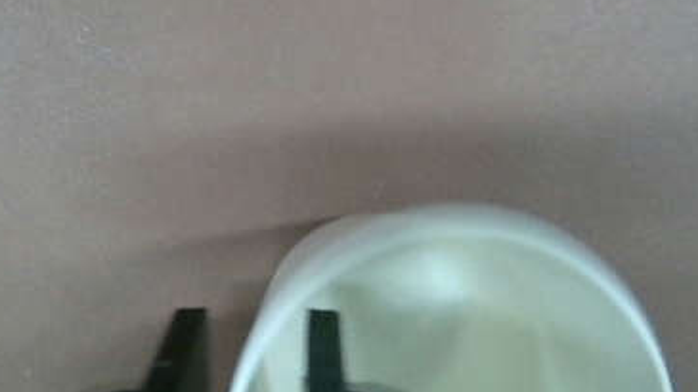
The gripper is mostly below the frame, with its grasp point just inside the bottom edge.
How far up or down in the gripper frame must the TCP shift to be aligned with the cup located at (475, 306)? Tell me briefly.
Estimate: 0.3in up.
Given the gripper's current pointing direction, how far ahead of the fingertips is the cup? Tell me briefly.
1.0in ahead.
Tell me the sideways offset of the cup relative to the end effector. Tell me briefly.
It comes to 2.2in right.
